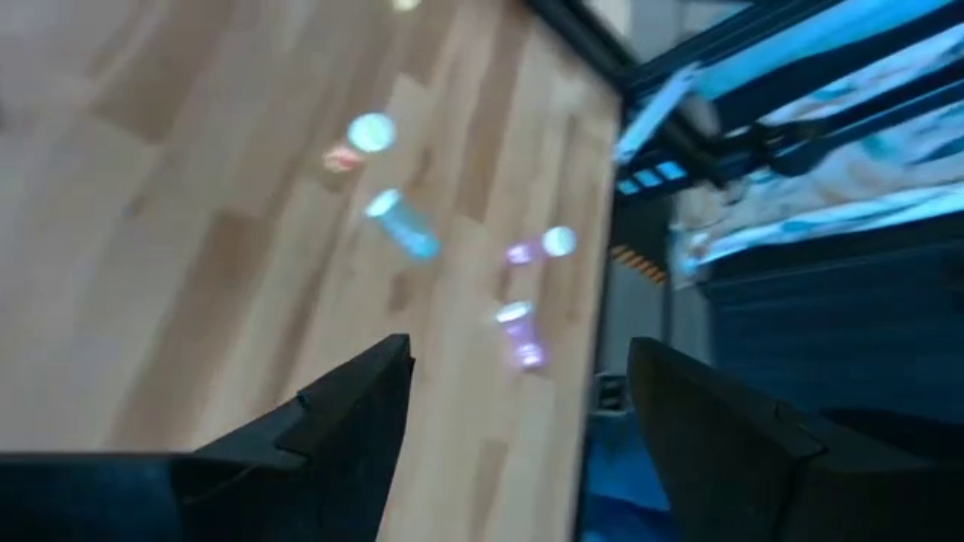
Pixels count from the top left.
the white cap at (372,127) gripper-relative location: left by 91 millimetres, up by 36 millimetres, forward by 266 millimetres
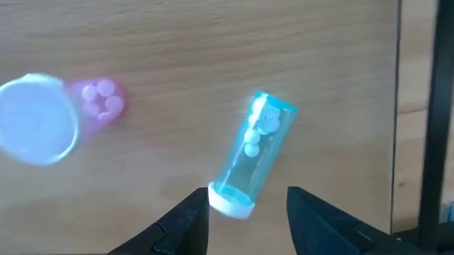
the white cap at (32,120) gripper-relative location: left by 70 millimetres, up by 36 millimetres, back by 16 millimetres
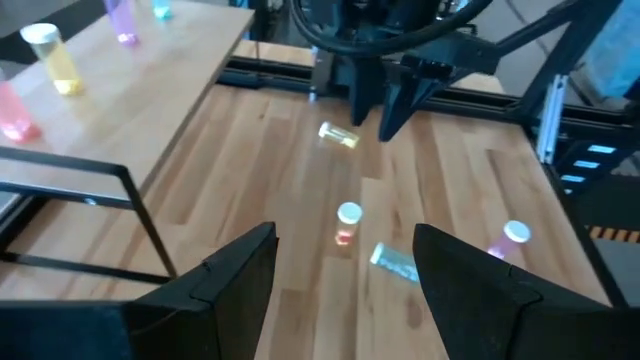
the pale pink bottle at (18,128) gripper-relative location: left by 273 millimetres, up by 5 millimetres, forward by 179 millimetres
